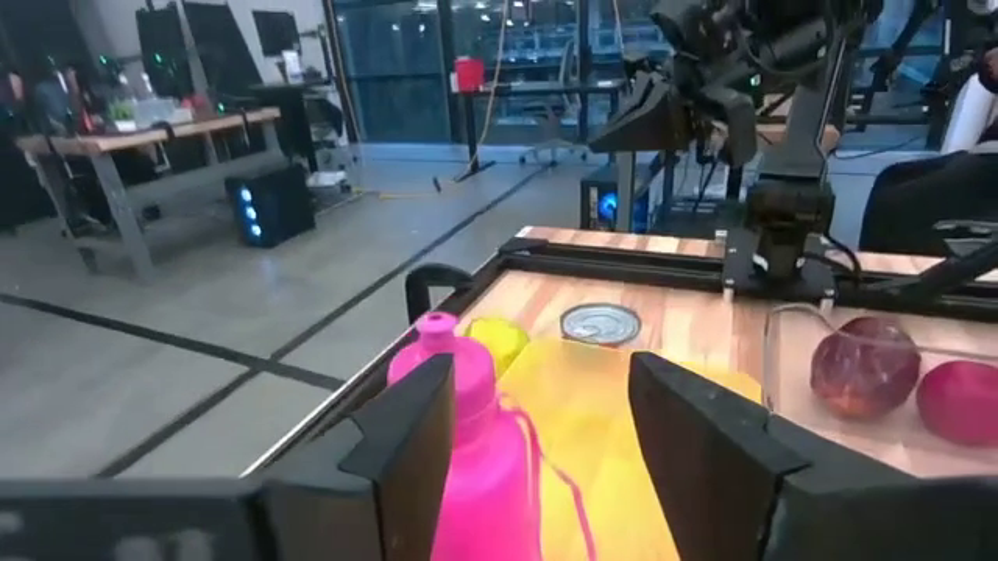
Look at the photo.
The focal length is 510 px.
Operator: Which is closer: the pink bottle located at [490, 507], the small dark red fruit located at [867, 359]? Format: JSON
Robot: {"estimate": "pink bottle"}
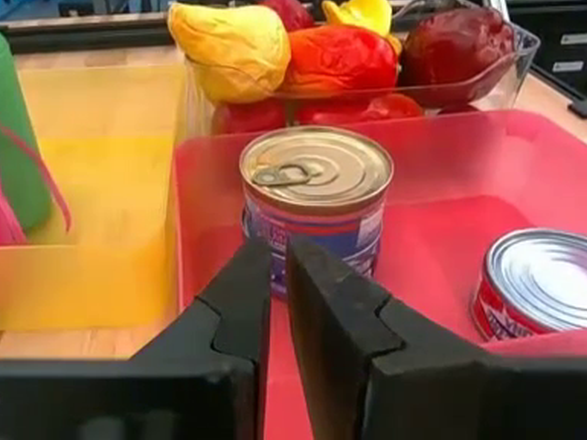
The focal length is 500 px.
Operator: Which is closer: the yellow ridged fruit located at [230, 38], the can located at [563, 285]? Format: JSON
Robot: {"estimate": "can"}
